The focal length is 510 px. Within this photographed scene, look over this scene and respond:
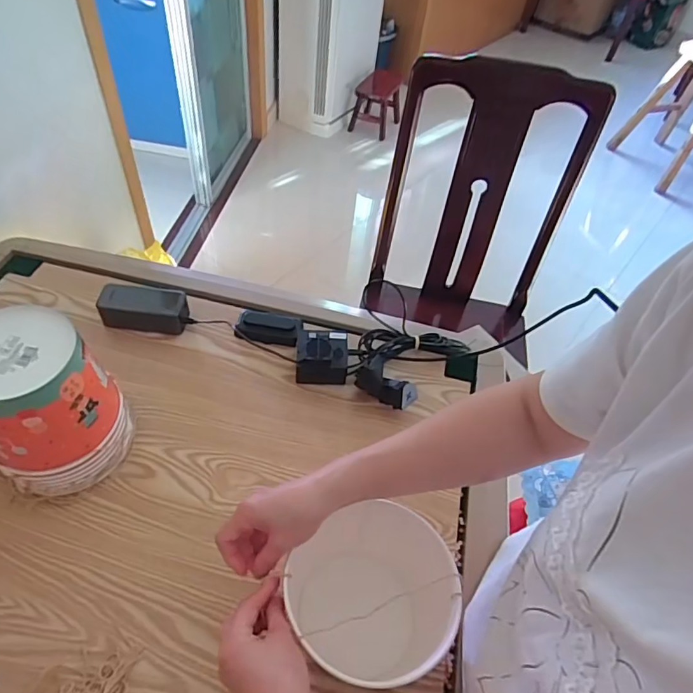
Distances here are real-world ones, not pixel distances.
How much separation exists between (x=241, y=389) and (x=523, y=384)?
428 millimetres

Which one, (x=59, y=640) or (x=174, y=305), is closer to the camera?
(x=59, y=640)

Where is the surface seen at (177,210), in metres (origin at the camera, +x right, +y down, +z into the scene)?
(-0.862, -0.685, 2.546)

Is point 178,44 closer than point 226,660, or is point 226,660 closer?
point 226,660

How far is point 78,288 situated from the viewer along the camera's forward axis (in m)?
0.846

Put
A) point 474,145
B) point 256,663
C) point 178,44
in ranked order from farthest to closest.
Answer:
1. point 178,44
2. point 474,145
3. point 256,663

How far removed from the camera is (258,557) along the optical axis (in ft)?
1.551

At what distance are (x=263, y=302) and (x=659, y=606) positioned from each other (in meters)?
0.708

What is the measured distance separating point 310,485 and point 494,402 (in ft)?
0.606

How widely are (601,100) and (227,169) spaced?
69.05 inches

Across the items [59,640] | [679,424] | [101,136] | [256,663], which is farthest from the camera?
[101,136]

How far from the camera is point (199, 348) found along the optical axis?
78.6 cm

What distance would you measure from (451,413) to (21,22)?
140.4cm

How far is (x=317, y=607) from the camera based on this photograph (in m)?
0.561

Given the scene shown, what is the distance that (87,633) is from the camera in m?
0.528

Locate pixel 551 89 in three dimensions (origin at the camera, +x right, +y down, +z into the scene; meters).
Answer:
(0.414, -0.524, 1.074)

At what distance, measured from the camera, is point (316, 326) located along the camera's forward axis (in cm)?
84.6

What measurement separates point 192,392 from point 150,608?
0.293m

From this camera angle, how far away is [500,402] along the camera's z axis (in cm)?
47.4

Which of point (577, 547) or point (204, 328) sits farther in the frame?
point (204, 328)

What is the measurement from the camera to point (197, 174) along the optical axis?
7.150ft

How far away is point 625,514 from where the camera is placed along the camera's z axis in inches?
11.45

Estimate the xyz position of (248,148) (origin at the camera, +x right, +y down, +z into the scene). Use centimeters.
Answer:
(-51.2, -101.5, 262.0)
